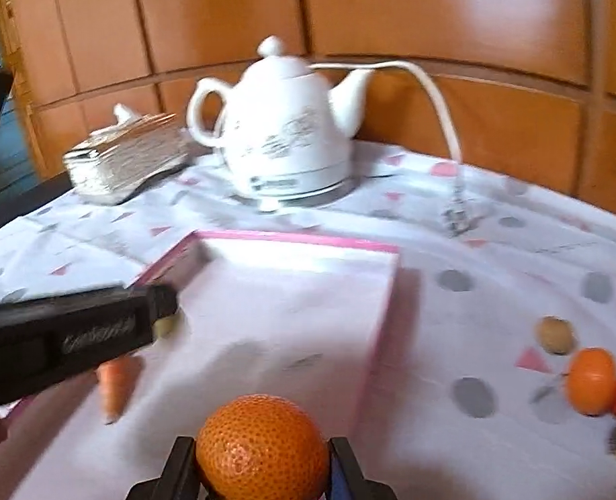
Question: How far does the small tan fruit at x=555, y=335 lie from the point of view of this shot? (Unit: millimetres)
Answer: 246 millimetres.

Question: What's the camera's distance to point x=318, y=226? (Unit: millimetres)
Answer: 411 millimetres.

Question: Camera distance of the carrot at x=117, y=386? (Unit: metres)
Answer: 0.23 metres.

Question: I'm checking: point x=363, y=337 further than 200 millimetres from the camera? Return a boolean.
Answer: True

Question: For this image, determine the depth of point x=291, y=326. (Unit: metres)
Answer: 0.28 metres.

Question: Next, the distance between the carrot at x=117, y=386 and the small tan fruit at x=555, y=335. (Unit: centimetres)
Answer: 29 centimetres.

